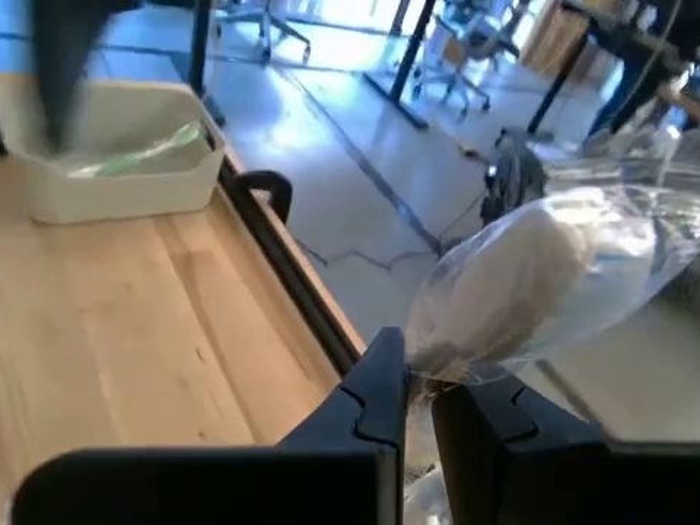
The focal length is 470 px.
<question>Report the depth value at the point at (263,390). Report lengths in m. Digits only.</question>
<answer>0.41</answer>
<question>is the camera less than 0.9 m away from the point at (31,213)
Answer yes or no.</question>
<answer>Yes.</answer>
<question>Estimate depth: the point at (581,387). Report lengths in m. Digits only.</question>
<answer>1.78</answer>
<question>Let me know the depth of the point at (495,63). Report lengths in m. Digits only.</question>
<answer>4.07</answer>
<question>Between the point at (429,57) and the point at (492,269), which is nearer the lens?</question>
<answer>point at (492,269)</answer>
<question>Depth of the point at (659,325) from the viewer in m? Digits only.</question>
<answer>2.26</answer>
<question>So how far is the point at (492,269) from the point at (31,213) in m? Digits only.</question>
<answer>0.51</answer>
